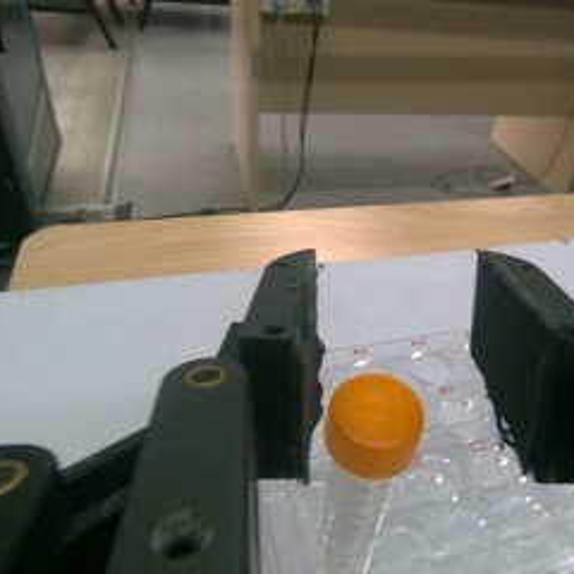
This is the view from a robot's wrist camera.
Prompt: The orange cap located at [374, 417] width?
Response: ~0.8 inches

